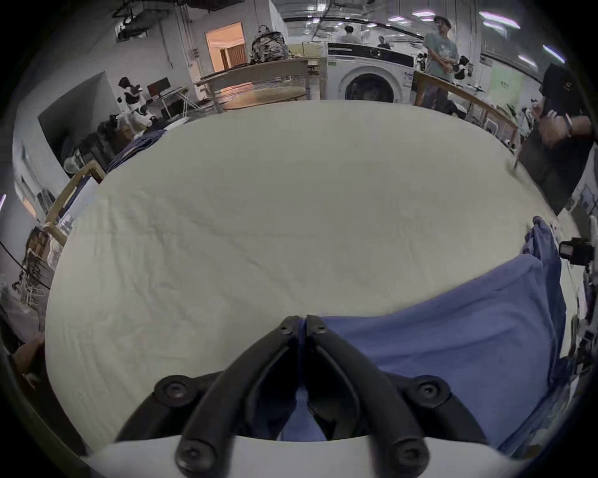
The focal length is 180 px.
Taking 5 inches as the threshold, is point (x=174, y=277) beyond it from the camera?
Yes
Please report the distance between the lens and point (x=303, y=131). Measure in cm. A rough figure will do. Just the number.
36
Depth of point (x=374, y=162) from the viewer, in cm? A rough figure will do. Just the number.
28
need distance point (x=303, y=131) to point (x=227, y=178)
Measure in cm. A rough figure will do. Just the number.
21
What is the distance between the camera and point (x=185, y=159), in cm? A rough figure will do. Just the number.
34
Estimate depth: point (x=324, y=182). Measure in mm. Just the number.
253
